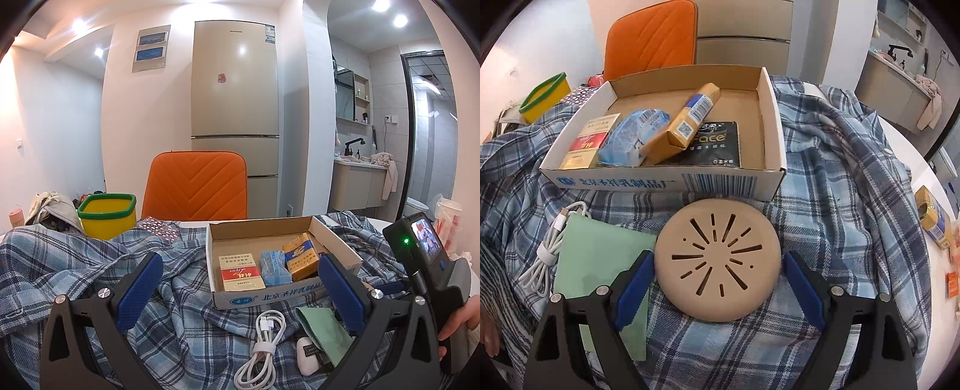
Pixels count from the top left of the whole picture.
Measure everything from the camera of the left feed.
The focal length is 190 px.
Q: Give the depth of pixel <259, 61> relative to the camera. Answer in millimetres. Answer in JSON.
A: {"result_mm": 878}
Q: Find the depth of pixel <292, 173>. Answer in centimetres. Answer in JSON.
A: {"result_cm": 145.7}
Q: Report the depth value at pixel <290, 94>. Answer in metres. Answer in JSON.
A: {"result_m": 1.316}
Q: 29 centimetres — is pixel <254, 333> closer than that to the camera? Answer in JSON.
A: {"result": true}
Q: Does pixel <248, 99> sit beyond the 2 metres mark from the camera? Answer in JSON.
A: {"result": false}
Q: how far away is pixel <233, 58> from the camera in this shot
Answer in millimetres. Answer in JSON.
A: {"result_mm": 849}
